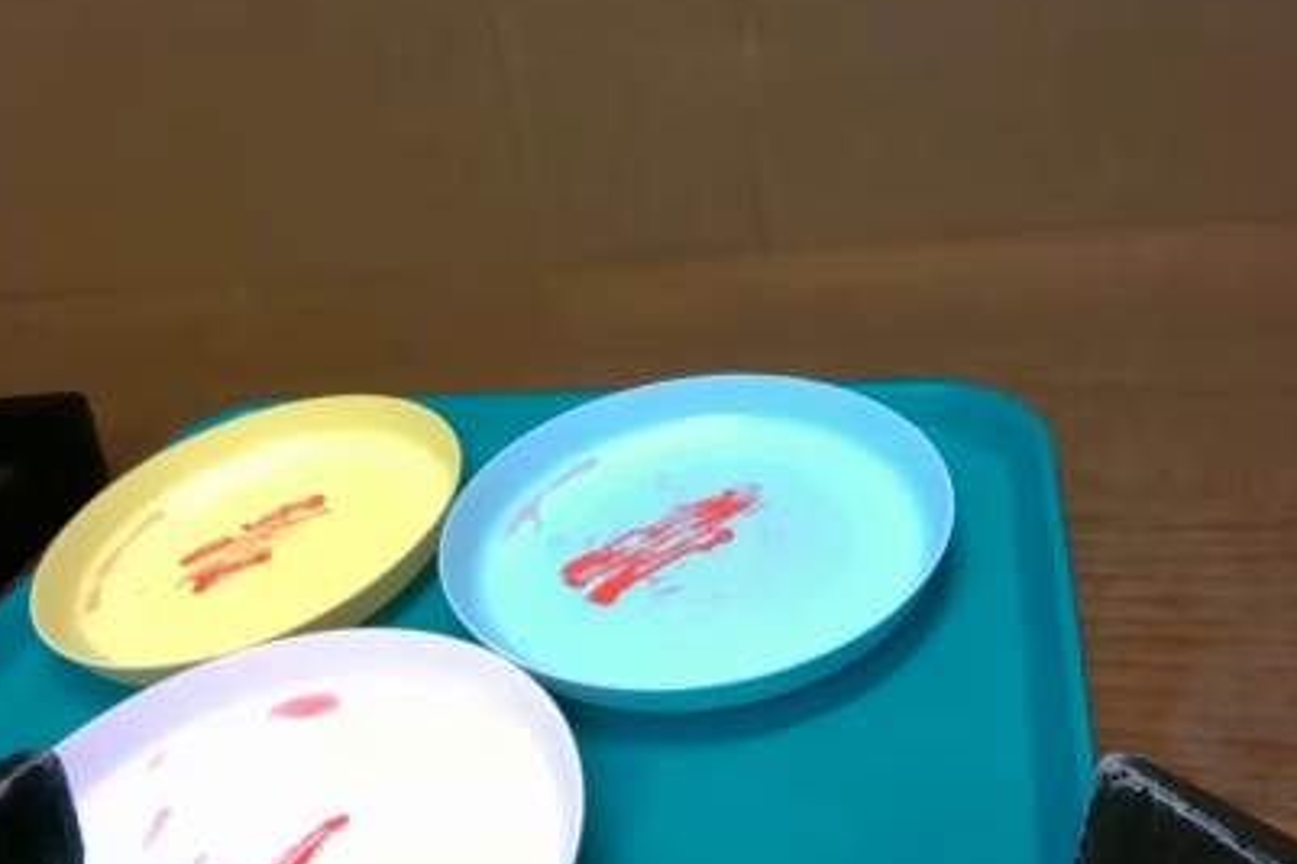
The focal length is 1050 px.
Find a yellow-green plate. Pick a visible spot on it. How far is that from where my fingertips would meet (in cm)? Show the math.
Where the fingertips would meet: pixel (570, 812), depth ≈ 9.5 cm
Yellow-green plate: pixel (247, 545), depth ≈ 46.3 cm
Ahead = object depth - fingertip depth = 46.3 - 9.5 = 36.8 cm
Right of the fingertips ≈ -14.3 cm
Down from the fingertips ≈ 1.8 cm
Straight-line distance = √(ahead² + right² + down²) = √(36.8² + (-14.3)² + 1.8²) = 39.5 cm
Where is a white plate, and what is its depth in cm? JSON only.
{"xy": [328, 791], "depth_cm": 32.3}
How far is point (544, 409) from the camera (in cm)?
50.1
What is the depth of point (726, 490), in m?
0.421
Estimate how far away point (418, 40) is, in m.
0.636
